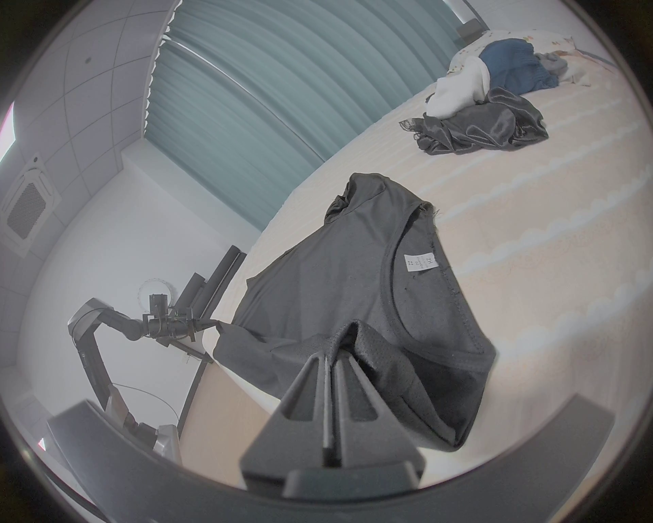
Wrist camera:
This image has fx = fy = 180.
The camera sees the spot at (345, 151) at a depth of 38 inches.
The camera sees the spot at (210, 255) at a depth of 84 inches.
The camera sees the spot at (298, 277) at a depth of 14 inches.
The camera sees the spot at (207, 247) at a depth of 83 inches.
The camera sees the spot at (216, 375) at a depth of 59 inches.
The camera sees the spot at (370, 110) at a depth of 46 inches.
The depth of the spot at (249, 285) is 24 inches.
